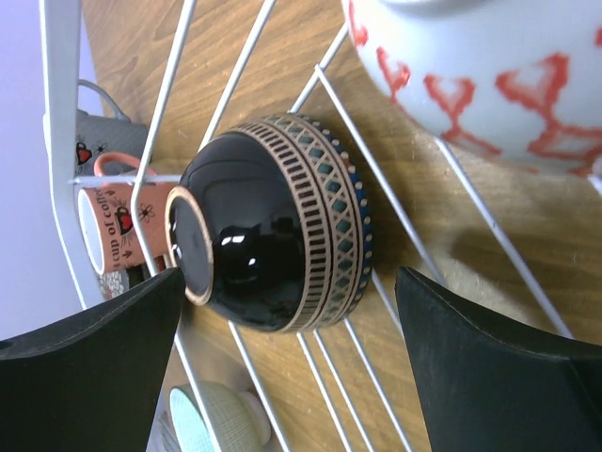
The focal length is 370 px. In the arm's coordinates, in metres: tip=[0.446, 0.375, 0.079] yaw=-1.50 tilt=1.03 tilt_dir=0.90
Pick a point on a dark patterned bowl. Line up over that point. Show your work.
Dark patterned bowl: pixel (268, 218)
Spot straight below the gripper: (288, 276)
Error right in the image ≈ -0.002 m
Error up in the image ≈ 0.024 m
Image right, in the arm's axes = (cos(yaw), sin(yaw)) = (cos(-1.50), sin(-1.50)) = (0.071, -0.997)
Image up, in the arm's axes = (-sin(yaw), cos(yaw)) = (0.997, 0.071)
Move = error right × image right + error up × image up = -0.002 × (0.071, -0.997) + 0.024 × (0.997, 0.071) = (0.024, 0.004) m
Target = tip + move = (0.446, 0.375) + (0.024, 0.004) = (0.470, 0.379) m
Distance to move = √(0.024² + 0.004²) = 0.024 m
Already lined up (within 0.02 m)? 0.024 ≥ 0.02, so no
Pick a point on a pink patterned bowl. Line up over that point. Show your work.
Pink patterned bowl: pixel (499, 75)
Spot straight below the gripper: (288, 276)
Error right in the image ≈ 0.081 m
Error up in the image ≈ 0.065 m
Image right, in the arm's axes = (cos(yaw), sin(yaw)) = (cos(-1.50), sin(-1.50)) = (0.071, -0.997)
Image up, in the arm's axes = (-sin(yaw), cos(yaw)) = (0.997, 0.071)
Move = error right × image right + error up × image up = 0.081 × (0.071, -0.997) + 0.065 × (0.997, 0.071) = (0.071, -0.076) m
Target = tip + move = (0.446, 0.375) + (0.071, -0.076) = (0.517, 0.299) m
Distance to move = √(0.071² + (-0.076)²) = 0.104 m
Already lined up (within 0.02 m)? 0.104 ≥ 0.02, so no
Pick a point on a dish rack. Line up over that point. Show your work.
Dish rack: pixel (61, 14)
Spot straight below the gripper: (288, 276)
Error right in the image ≈ -0.031 m
Error up in the image ≈ 0.092 m
Image right, in the arm's axes = (cos(yaw), sin(yaw)) = (cos(-1.50), sin(-1.50)) = (0.071, -0.997)
Image up, in the arm's axes = (-sin(yaw), cos(yaw)) = (0.997, 0.071)
Move = error right × image right + error up × image up = -0.031 × (0.071, -0.997) + 0.092 × (0.997, 0.071) = (0.090, 0.037) m
Target = tip + move = (0.446, 0.375) + (0.090, 0.037) = (0.536, 0.412) m
Distance to move = √(0.090² + 0.037²) = 0.097 m
Already lined up (within 0.02 m)? 0.097 ≥ 0.02, so no
